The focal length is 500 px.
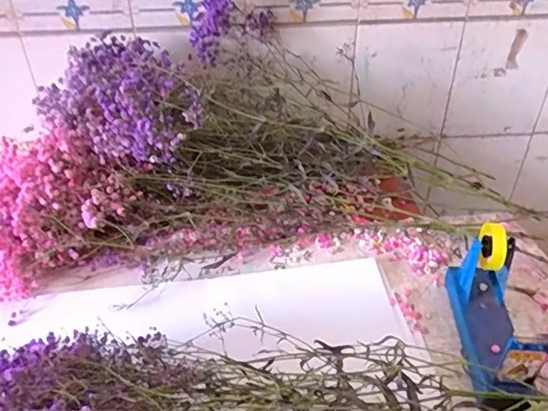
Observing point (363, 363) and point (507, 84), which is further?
point (507, 84)

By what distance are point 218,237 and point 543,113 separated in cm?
77.4

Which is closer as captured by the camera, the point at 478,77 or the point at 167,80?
the point at 167,80

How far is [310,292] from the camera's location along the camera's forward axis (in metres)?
0.719

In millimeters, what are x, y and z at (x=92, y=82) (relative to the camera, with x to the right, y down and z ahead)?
(-283, -191, 777)

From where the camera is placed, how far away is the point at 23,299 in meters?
0.700

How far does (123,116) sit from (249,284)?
12.39 inches

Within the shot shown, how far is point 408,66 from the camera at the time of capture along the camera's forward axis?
0.999m

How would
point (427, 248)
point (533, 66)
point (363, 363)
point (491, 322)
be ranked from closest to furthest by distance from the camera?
point (363, 363), point (491, 322), point (427, 248), point (533, 66)

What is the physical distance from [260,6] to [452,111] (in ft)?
1.501

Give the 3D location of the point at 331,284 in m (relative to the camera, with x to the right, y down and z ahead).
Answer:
(0.084, 0.114, 0.722)

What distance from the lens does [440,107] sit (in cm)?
104.9

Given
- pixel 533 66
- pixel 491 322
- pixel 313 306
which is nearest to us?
pixel 491 322

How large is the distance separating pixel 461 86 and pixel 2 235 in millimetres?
885

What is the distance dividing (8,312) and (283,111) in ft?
1.689

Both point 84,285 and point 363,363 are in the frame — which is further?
point 84,285

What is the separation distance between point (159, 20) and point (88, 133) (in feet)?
0.883

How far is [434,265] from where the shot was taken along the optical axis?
0.757 metres

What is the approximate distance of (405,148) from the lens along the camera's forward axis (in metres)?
1.051

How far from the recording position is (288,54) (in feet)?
3.083

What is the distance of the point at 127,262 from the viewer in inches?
29.84

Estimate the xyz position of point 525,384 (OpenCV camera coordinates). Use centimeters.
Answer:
(27.9, 19.9, 55.4)

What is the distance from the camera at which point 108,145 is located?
765 millimetres
